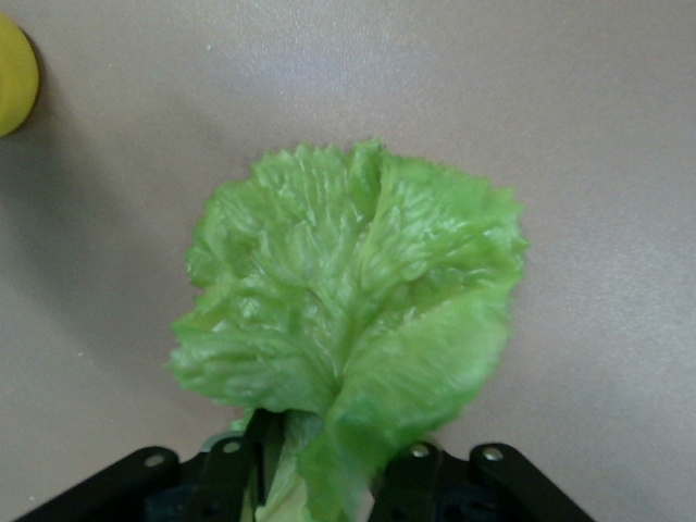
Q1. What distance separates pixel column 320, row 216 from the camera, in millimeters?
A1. 131 mm.

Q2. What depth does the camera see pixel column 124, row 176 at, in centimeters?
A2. 15.5 cm.

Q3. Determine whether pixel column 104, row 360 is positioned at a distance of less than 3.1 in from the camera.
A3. No.

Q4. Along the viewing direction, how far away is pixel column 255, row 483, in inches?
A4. 4.2 in.

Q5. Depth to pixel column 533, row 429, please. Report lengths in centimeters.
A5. 14.4 cm.

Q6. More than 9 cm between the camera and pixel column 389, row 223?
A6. Yes.

